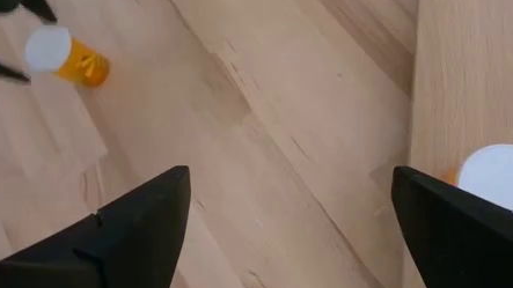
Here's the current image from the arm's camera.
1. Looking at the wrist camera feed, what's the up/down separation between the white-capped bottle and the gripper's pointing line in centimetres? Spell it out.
down four centimetres
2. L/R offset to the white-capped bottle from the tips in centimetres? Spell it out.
right eleven centimetres
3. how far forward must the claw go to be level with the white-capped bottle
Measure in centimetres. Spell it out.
six centimetres
